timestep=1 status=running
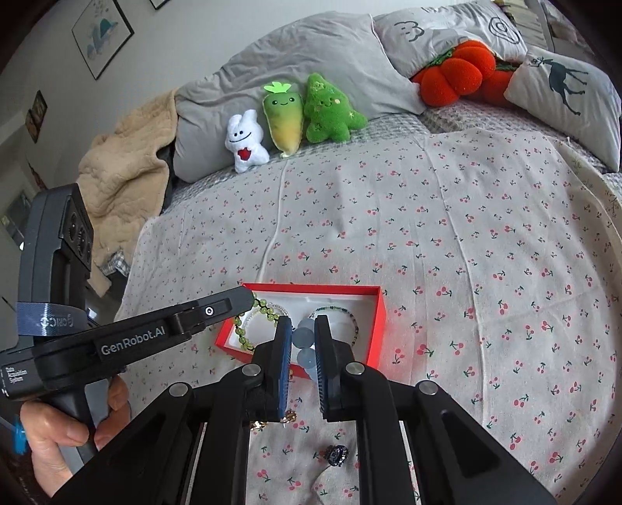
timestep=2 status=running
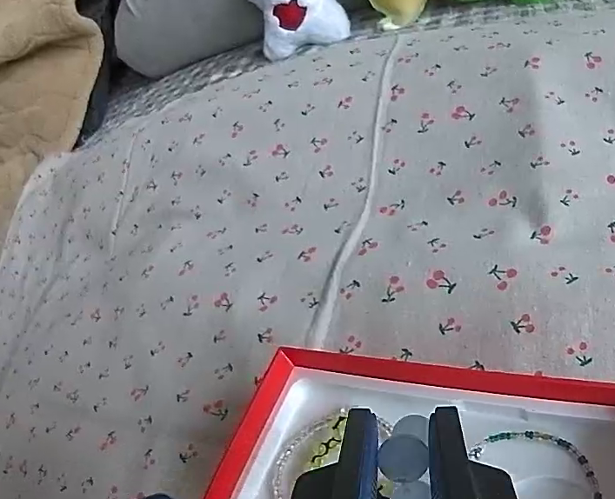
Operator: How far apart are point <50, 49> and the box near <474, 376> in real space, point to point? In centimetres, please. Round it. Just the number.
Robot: 90
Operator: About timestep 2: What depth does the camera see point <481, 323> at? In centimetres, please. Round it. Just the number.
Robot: 27
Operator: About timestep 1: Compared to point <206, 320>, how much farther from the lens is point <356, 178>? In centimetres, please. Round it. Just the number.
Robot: 25
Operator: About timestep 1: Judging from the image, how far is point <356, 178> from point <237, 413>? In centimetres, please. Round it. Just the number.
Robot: 41
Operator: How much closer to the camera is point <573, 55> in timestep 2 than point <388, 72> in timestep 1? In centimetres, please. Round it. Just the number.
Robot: 18
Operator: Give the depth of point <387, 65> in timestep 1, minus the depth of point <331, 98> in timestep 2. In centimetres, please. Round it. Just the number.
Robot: 8
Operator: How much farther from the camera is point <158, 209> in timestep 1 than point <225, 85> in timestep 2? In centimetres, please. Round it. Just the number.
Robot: 24
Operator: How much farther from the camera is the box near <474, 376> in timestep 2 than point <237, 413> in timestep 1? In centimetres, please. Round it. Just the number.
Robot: 14
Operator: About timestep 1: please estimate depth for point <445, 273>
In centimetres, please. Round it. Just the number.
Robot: 25
